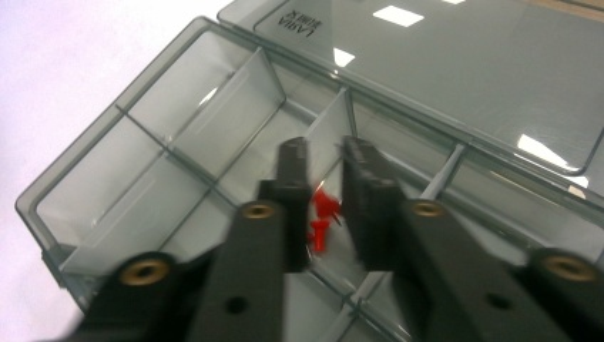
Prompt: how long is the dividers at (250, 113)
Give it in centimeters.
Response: about 5.8 centimeters

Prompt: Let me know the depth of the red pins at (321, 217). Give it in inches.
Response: about 5.6 inches

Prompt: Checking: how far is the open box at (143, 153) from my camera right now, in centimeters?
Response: about 17.9 centimeters

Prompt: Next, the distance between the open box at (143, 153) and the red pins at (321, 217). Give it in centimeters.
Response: about 11.2 centimeters

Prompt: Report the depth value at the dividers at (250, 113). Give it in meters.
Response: about 0.160 meters

